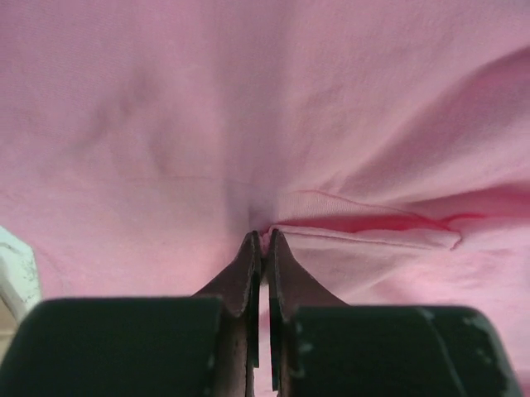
Relative to the gripper, how far over to the left or right is the pink t-shirt at [170, 128]? 0.035 m left.
How much reach is still needed along the approach axis to get level with the pink t-shirt at [170, 128]? 0.017 m.
